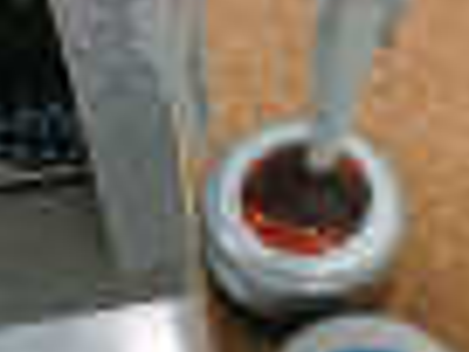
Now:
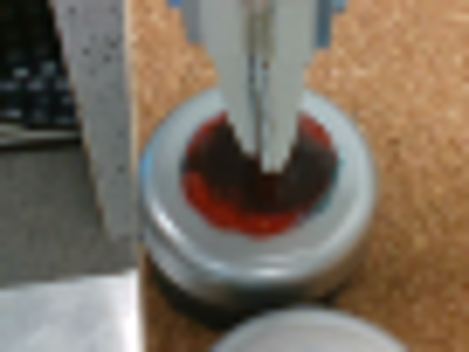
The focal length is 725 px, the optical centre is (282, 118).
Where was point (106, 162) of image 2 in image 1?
[116, 196]
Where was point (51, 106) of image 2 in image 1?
[59, 143]
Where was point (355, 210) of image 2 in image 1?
[388, 230]
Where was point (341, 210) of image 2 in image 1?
[377, 230]
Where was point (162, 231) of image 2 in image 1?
[224, 252]
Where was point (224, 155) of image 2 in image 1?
[275, 187]
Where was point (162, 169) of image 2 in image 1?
[222, 201]
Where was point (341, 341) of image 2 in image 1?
[386, 340]
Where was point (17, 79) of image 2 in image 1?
[24, 120]
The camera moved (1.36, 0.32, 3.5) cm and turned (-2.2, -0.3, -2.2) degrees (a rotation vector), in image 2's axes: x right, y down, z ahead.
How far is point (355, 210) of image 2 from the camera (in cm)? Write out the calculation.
Match in image 1: (388, 230)
Lens distortion: small
Without the rotation = (388, 230) rotated by (2.2, 0.3, 2.2) degrees = (387, 206)
Shift in x = 387 - 355 = 32 px
Pixels from centre = 387 - 282 = 105 px
Depth = (focal length * move right - pixels from centre * move ahead) / shift = (725 * 1.36 - 105 * 3.5) / 32 = (986 - 367.5) / 32 = 618.5 / 32 = 19.3 cm
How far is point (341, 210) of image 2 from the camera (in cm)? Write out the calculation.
Match in image 1: (377, 230)
Lens distortion: small
Without the rotation = (377, 230) rotated by (2.2, 0.3, 2.2) degrees = (377, 205)
Shift in x = 377 - 341 = 36 px
Pixels from centre = 377 - 282 = 95 px
Depth = (focal length * move right - pixels from centre * move ahead) / shift = (725 * 1.36 - 95 * 3.5) / 36 = (986 - 332.5) / 36 = 653.5 / 36 = 18.2 cm
